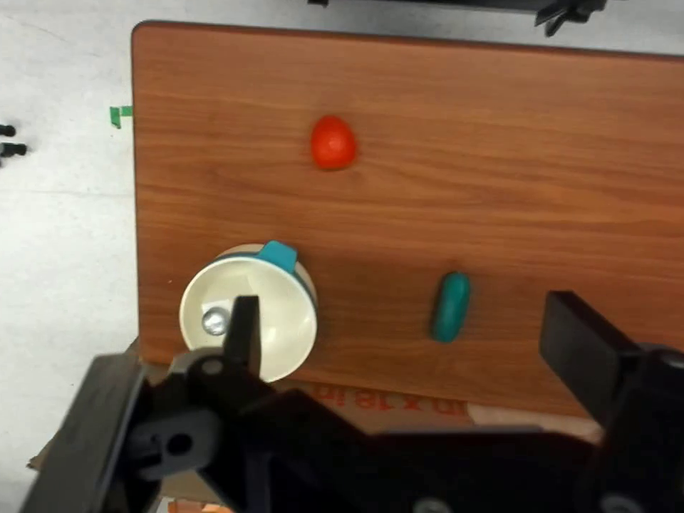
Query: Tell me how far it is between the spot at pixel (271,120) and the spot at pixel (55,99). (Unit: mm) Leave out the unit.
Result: 953
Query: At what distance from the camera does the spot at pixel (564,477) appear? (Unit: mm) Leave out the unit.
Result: 86
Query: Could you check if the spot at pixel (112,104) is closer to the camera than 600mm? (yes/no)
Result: No
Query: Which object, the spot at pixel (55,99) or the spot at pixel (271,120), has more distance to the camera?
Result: spot at pixel (55,99)
